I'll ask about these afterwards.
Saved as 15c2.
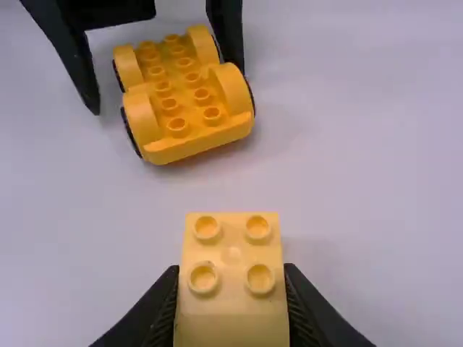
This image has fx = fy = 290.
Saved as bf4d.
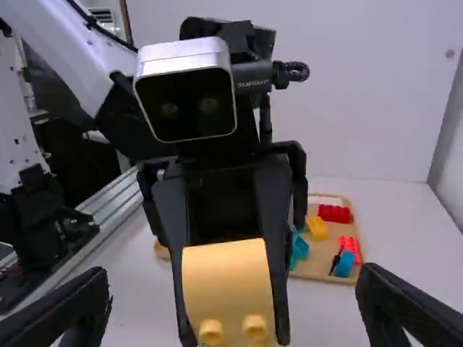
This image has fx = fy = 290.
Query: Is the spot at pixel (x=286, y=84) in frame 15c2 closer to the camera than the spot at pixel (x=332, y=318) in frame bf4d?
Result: yep
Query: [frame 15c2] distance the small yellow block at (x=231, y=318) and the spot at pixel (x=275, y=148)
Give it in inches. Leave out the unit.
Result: 3.5
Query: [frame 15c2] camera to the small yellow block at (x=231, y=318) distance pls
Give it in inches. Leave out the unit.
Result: 3.1
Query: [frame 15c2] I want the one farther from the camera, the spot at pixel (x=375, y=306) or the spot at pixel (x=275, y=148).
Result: spot at pixel (x=275, y=148)
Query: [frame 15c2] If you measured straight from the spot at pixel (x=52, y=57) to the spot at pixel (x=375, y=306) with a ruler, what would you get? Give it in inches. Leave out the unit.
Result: 11.1
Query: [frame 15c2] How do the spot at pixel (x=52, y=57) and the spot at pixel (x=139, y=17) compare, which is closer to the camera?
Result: spot at pixel (x=139, y=17)
